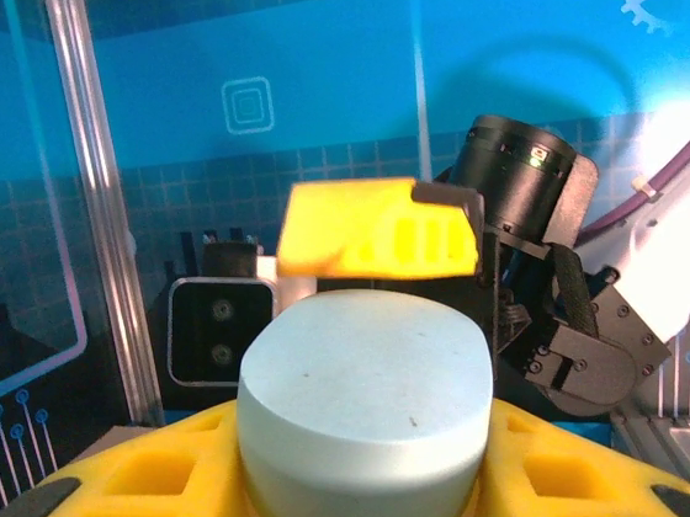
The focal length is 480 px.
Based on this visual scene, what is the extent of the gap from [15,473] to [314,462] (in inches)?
28.90

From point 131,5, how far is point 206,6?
0.395 ft

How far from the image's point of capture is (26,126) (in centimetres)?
65.5

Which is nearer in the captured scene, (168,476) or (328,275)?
(168,476)

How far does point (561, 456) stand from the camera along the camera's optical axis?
2.81 inches

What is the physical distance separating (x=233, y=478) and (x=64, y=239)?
750 mm

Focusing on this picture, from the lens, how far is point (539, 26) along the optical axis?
0.577 metres

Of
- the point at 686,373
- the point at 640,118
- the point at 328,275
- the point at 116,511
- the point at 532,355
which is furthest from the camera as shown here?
the point at 686,373

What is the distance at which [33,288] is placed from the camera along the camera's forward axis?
656 mm

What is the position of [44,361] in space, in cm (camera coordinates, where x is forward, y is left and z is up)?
(66.4, 41.3, -14.2)

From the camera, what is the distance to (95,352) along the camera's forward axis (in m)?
0.751

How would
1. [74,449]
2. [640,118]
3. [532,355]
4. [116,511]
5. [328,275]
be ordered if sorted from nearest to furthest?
[116,511]
[328,275]
[532,355]
[640,118]
[74,449]

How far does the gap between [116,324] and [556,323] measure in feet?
2.394

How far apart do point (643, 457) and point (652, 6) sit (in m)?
0.529

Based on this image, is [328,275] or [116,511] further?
[328,275]

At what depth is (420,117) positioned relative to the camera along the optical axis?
631 mm

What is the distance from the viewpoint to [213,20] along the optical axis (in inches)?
26.43

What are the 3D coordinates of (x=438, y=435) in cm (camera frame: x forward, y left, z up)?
(6.3, -1.2, -2.3)

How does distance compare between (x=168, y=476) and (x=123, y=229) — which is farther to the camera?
(x=123, y=229)

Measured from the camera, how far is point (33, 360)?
0.650 m

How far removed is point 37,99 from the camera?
0.673 meters

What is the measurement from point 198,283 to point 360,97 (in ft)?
1.680

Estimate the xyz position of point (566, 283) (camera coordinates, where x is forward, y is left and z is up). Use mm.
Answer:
(234, -109, -12)
